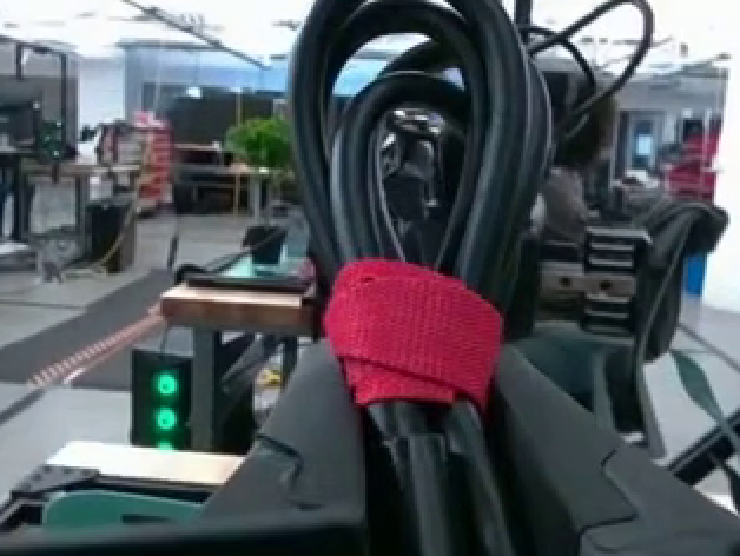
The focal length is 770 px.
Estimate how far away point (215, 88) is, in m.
5.340
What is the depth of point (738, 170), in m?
4.737
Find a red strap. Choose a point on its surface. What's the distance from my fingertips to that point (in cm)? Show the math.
Where the fingertips would meet: at (443, 391), depth ~ 11.0 cm
Red strap: at (411, 326), depth ~ 9.4 cm
Forward = object depth - fingertip depth = 9.4 - 11.0 = -1.6 cm
Right of the fingertips ~ -0.5 cm
Down from the fingertips ~ -1.1 cm
Distance = sqrt(forward**2 + right**2 + down**2) = sqrt((-1.6)**2 + (-0.5)**2 + (-1.1)**2) = 2.0 cm
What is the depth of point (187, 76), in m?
5.385
